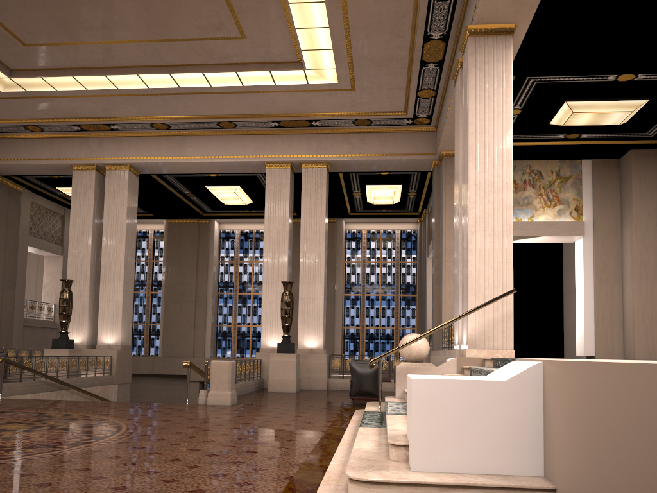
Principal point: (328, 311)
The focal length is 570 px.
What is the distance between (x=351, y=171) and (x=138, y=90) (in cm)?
614

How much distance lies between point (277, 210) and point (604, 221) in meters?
8.86

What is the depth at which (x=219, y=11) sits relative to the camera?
1077cm

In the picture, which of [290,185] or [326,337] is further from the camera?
[326,337]

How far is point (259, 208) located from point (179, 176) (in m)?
4.37

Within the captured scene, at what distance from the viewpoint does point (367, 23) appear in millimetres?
10854

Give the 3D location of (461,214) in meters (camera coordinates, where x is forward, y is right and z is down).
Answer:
(10.07, 2.37, -1.73)

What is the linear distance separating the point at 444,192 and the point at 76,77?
9.41m

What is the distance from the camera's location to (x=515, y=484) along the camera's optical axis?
371 cm

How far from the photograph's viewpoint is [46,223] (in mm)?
20553

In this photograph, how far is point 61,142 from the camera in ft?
54.3

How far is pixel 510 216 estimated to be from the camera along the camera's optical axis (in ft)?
29.4

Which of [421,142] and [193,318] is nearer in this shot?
[421,142]

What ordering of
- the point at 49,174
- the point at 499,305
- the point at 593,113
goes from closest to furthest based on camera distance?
the point at 499,305 < the point at 593,113 < the point at 49,174

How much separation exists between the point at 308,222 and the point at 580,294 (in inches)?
302

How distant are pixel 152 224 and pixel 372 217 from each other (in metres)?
9.35

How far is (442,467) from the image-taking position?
4.05 metres

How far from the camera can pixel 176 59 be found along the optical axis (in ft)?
41.3

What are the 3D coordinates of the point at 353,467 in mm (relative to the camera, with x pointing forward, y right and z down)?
(4177, 187, 1149)

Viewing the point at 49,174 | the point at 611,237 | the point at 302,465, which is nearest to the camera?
the point at 302,465

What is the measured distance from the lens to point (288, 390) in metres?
13.9

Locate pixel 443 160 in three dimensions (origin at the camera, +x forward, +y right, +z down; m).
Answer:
(14.91, 3.04, -3.99)

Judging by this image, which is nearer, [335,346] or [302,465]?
[302,465]
